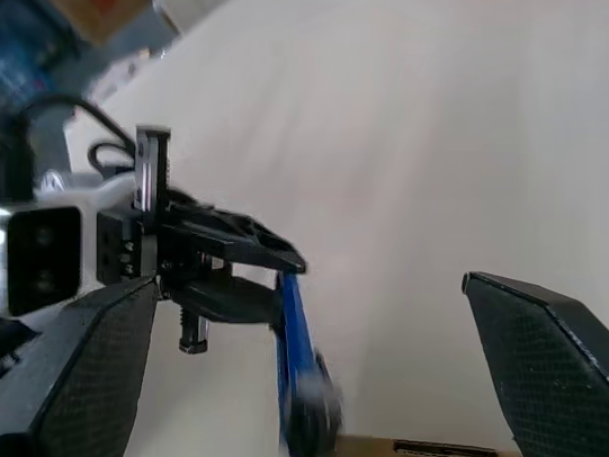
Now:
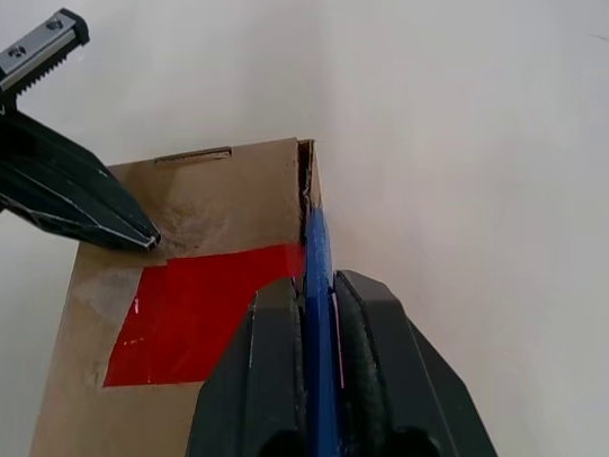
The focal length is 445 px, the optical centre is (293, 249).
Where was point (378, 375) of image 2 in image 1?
on the gripper
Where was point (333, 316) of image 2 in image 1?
on the gripper
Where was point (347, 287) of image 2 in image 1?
on the gripper
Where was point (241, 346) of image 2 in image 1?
on the gripper
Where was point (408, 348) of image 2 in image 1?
on the gripper
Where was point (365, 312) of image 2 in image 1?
on the gripper
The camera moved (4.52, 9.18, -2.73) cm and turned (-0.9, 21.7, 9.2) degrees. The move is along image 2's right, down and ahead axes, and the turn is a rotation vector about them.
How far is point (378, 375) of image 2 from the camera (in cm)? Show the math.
Same point in image 1: it moves with the camera, so can't triangulate
Depth ≈ 6.3 cm
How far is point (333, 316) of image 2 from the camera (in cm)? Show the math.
Same point in image 1: it moves with the camera, so can't triangulate
Depth ≈ 8.5 cm
